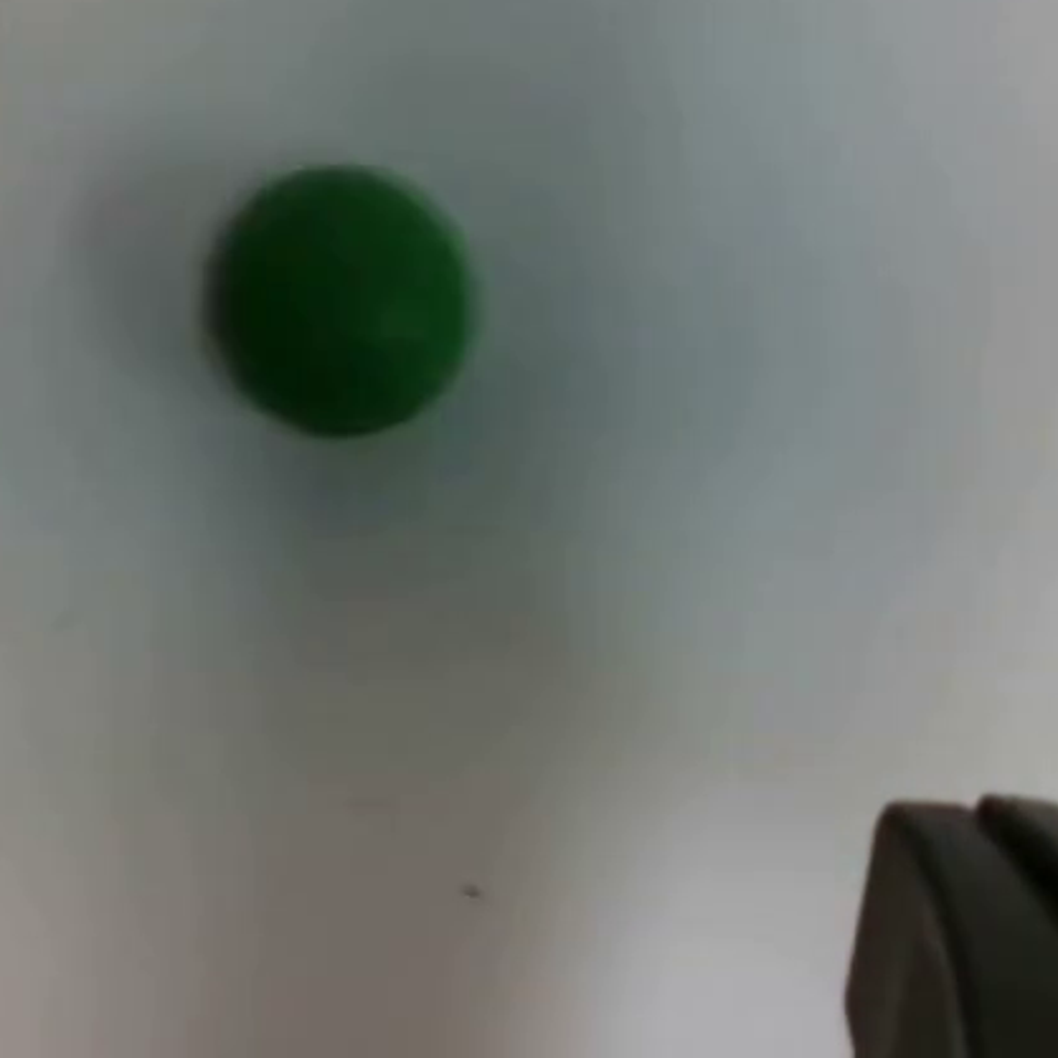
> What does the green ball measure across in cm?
4.4
